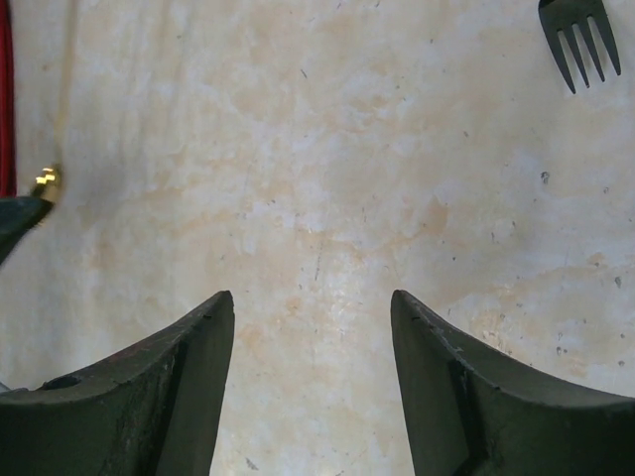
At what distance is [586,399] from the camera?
0.062 metres

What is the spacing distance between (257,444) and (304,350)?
0.090 meters

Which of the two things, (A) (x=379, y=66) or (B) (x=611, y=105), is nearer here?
(B) (x=611, y=105)

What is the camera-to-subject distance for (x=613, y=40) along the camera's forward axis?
18.3 centimetres

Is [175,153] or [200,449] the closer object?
[200,449]

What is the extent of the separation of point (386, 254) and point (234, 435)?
193 mm

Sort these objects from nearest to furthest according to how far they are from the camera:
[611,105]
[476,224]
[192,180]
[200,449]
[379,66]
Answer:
[200,449]
[611,105]
[476,224]
[379,66]
[192,180]

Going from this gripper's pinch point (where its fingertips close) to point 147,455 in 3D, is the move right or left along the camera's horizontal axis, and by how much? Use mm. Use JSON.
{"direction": "left", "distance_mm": 27}

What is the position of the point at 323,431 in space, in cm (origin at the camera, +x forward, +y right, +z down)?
(28.1, 0.4, 12.8)

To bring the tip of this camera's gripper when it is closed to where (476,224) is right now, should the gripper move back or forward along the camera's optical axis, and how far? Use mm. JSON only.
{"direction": "forward", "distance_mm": 71}

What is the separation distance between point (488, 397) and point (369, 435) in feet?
0.720

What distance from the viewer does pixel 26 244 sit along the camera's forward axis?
19.73 inches

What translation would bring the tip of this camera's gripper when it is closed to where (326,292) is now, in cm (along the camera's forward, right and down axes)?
(12.5, 0.8, 1.3)

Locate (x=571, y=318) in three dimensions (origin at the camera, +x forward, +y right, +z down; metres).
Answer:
(0.198, 0.120, 0.038)

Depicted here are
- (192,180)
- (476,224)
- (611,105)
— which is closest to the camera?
(611,105)

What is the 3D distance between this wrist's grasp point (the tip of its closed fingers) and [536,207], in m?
0.126

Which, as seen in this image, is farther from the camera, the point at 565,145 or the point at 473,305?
the point at 473,305

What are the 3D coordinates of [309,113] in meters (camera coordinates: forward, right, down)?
(0.273, -0.005, -0.079)

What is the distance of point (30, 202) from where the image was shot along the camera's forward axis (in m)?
0.321

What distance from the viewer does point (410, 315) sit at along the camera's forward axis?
120 mm

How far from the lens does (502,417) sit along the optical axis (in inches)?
2.35

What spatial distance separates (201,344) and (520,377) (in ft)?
0.233

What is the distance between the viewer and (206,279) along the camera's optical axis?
0.334m

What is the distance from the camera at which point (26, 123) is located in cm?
48.3

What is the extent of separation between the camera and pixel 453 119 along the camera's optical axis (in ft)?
0.734

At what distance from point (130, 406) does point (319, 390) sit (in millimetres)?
229

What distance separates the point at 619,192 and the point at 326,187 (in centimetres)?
15.3
